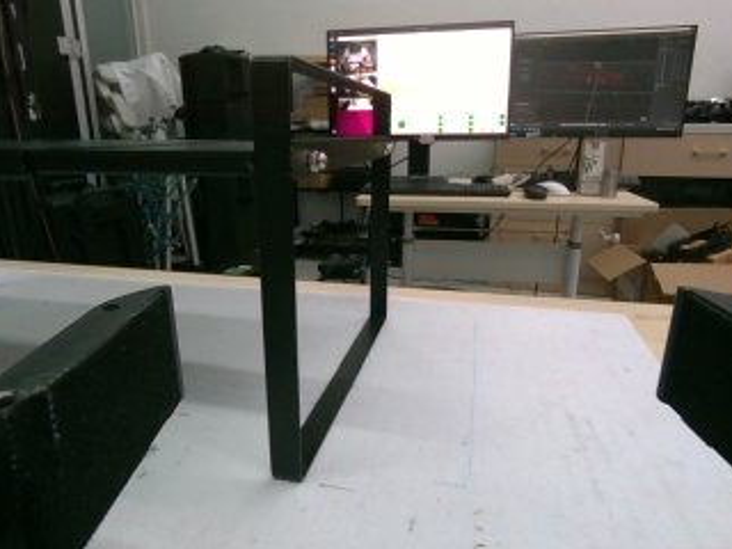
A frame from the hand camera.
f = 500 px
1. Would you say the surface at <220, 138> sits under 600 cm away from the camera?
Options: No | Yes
Yes
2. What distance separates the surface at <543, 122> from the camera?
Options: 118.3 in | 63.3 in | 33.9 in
63.3 in
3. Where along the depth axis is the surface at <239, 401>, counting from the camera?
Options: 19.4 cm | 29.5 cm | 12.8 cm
29.5 cm
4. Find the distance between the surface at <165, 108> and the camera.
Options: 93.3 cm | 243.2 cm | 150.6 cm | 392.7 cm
243.2 cm
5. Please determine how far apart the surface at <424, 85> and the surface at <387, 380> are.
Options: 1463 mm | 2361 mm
1463 mm
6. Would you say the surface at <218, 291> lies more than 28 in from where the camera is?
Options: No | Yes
No
